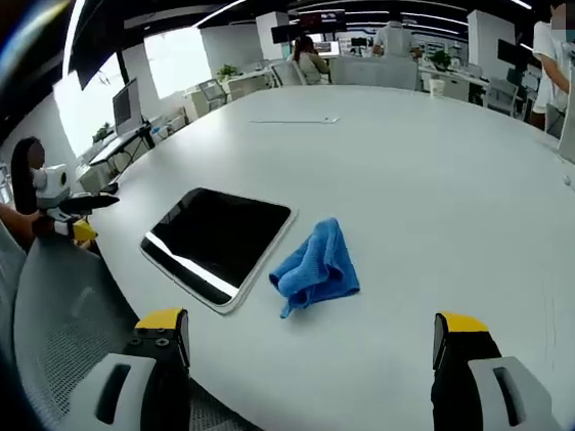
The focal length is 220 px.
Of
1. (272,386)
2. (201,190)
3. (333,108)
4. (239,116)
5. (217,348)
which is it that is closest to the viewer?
(272,386)

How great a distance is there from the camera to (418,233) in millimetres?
221

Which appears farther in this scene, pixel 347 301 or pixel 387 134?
pixel 387 134

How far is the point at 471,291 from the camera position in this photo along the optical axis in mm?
149

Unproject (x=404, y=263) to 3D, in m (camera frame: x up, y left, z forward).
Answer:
(-0.051, -0.123, 0.198)

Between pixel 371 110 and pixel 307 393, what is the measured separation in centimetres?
70.0

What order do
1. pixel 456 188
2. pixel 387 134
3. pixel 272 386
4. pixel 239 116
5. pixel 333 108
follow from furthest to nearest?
pixel 239 116 > pixel 333 108 > pixel 387 134 > pixel 456 188 > pixel 272 386

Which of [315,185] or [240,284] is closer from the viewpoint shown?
[240,284]

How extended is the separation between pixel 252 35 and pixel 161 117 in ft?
10.222

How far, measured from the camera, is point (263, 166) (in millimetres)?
398

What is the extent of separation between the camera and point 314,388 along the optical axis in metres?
0.130

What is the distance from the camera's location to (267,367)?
0.150 metres

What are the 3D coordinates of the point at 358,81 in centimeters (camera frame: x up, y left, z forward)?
(77.1, -39.5, 100.8)

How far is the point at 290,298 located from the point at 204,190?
278mm

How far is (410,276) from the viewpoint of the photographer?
18.5 centimetres

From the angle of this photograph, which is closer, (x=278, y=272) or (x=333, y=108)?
(x=278, y=272)

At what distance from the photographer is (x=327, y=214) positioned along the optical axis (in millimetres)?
273

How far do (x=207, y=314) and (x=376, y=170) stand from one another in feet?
1.053

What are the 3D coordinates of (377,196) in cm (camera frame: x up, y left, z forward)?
(2.8, -12.6, 28.3)

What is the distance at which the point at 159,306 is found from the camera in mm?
210

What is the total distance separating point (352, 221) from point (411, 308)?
0.129 m

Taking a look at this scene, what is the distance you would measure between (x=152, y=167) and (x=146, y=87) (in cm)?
380.0

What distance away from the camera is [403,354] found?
0.132 meters
